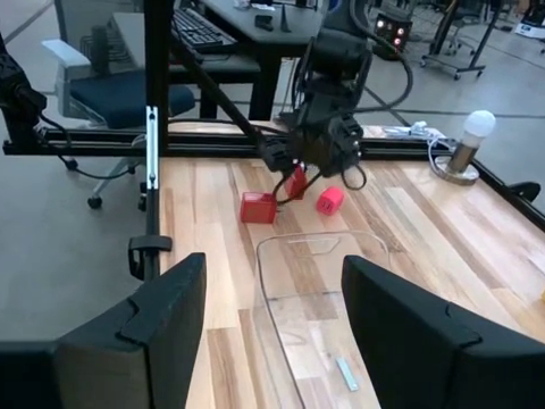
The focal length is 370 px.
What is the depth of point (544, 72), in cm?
512.6
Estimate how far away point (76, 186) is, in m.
2.081
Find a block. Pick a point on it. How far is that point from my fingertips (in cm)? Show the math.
Where the fingertips would meet: pixel (278, 269), depth: about 10.9 cm
Block: pixel (257, 202), depth: about 60.5 cm
Ahead = object depth - fingertip depth = 60.5 - 10.9 = 49.6 cm
Right of the fingertips: about 1.4 cm
Down from the fingertips: about -2.5 cm
Straight-line distance = sqrt(ahead^2 + right^2 + down^2) = sqrt(49.6^2 + 1.4^2 + (-2.5)^2) = 49.7 cm
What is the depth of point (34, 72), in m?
2.954
